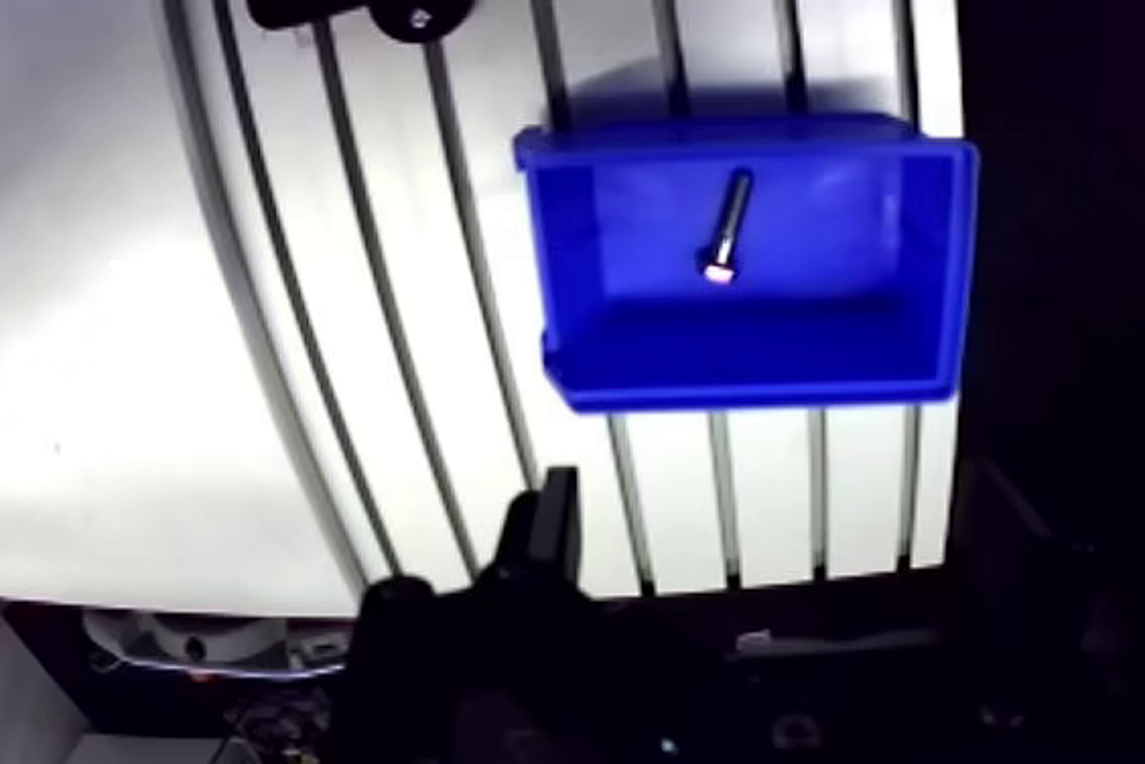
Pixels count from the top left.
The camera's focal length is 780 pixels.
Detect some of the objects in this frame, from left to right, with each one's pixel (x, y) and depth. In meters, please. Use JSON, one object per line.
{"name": "metal bolt", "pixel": [719, 265], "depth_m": 0.329}
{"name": "blue plastic bin", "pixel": [857, 234], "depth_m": 0.334}

